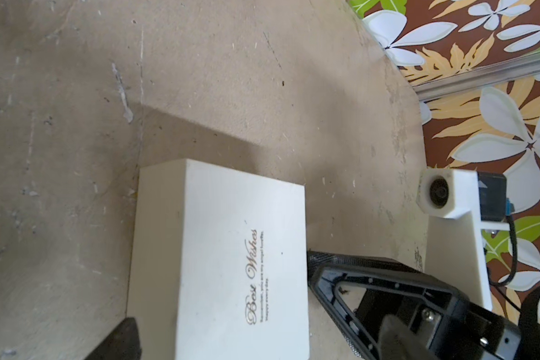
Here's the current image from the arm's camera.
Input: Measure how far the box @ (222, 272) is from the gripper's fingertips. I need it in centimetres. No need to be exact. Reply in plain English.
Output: The gap is 4 cm.
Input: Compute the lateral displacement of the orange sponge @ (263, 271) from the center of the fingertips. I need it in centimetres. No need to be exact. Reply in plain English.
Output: I don't see any orange sponge in this image.
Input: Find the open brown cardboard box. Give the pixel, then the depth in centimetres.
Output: The camera can't see the open brown cardboard box from here.
